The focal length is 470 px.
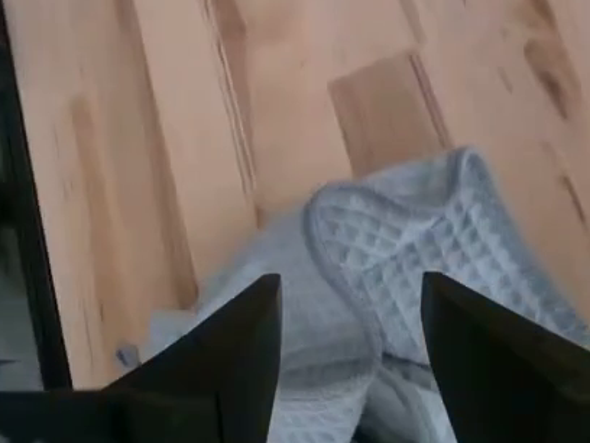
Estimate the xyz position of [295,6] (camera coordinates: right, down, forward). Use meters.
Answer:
(0.000, -0.093, 0.201)

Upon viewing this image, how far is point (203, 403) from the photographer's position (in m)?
0.054

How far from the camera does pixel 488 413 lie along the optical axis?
74 millimetres

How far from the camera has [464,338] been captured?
81 mm

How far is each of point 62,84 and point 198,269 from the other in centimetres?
13.5

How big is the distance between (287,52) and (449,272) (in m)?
0.115

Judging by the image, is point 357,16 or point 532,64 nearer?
point 532,64

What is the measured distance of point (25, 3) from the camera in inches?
10.79

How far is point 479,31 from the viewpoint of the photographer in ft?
0.558

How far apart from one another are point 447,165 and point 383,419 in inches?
3.89

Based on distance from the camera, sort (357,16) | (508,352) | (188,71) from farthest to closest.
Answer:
(188,71) > (357,16) > (508,352)

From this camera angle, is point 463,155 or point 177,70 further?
point 177,70

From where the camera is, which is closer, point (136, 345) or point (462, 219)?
point (462, 219)

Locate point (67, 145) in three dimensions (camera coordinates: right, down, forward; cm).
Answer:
(-12.4, -4.2, 25.8)

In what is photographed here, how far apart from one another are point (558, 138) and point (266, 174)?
0.115 meters

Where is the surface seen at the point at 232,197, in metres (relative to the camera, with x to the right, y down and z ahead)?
(-0.028, -0.011, 0.214)

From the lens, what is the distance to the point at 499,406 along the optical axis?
0.070 m

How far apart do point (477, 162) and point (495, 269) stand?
1.54 inches

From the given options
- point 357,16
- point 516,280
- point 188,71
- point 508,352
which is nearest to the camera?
point 508,352

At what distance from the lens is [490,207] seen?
0.165m

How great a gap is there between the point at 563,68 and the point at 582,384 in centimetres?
13.8

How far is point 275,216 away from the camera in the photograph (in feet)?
0.672

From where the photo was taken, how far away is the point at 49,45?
10.44 inches
